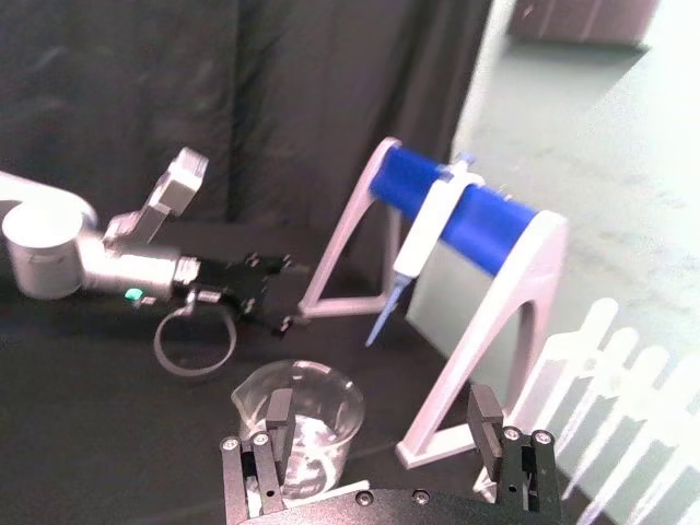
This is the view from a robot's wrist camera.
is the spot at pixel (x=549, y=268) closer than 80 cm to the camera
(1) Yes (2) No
1
